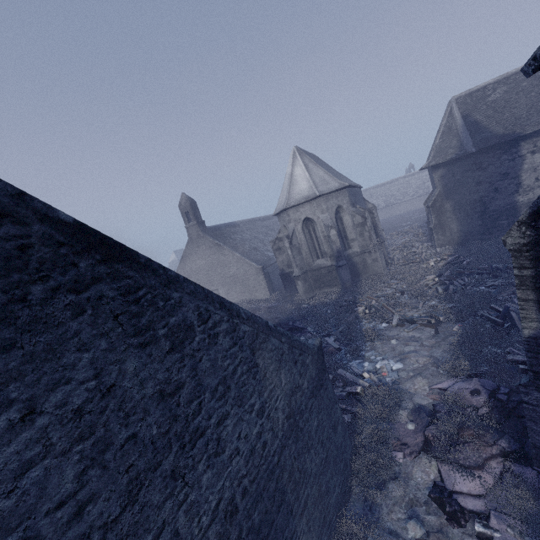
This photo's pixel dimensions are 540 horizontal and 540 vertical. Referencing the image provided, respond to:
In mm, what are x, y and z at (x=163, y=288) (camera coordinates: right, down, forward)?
(-1282, 228, 3242)

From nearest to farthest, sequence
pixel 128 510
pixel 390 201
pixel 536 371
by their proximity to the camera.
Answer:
pixel 128 510, pixel 536 371, pixel 390 201

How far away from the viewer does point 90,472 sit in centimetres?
227

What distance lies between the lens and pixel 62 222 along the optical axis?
254cm

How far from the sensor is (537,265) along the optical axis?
4.04 meters

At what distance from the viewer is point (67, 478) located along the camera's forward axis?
2139mm

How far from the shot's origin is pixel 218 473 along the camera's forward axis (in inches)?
131

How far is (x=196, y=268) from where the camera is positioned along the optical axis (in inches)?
1214

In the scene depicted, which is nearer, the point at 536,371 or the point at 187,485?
the point at 187,485

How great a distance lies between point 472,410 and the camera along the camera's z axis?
276 inches

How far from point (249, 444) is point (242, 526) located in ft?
2.99

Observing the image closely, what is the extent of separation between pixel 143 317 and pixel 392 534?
6.29 metres

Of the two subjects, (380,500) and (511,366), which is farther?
(511,366)

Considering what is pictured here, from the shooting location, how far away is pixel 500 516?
4.75 m

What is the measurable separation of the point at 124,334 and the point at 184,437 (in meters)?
1.38

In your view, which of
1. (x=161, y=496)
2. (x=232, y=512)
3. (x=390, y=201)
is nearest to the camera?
(x=161, y=496)

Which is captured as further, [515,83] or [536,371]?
[515,83]

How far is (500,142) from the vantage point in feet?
61.2

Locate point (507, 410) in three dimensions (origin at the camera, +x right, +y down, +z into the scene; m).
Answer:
(5.51, 3.26, 6.26)

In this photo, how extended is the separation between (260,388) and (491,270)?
639 inches

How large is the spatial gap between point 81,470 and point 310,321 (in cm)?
1447

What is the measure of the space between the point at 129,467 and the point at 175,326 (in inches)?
55.0

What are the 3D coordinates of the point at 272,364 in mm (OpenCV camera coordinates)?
(37, 1680, 4777)
